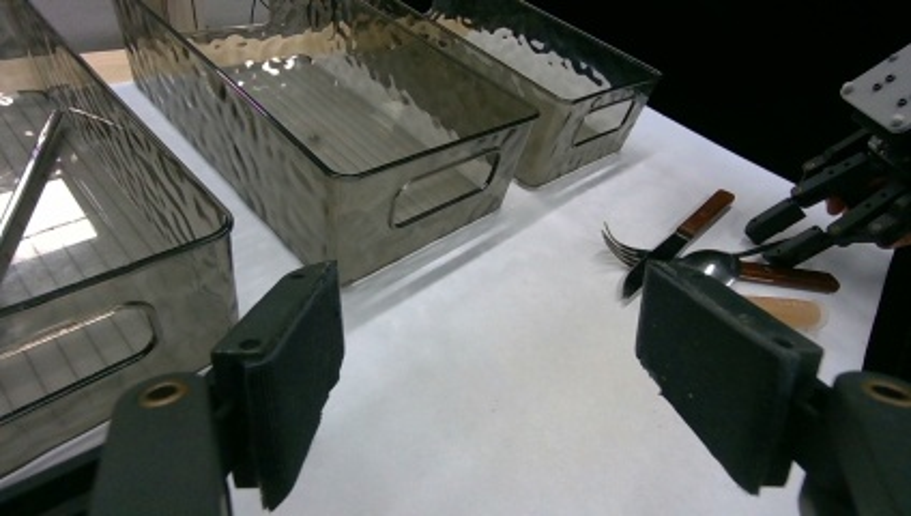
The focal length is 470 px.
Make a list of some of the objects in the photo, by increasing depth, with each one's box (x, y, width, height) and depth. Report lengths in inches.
clear gray plastic bin: [0, 0, 238, 475]; 5.6 in
fork: [602, 221, 180, 46]; 13.0 in
clear gray plastic bin: [116, 0, 421, 284]; 14.1 in
knife with brown handle: [621, 189, 114, 110]; 14.4 in
clear gray plastic bin: [367, 0, 295, 187]; 18.0 in

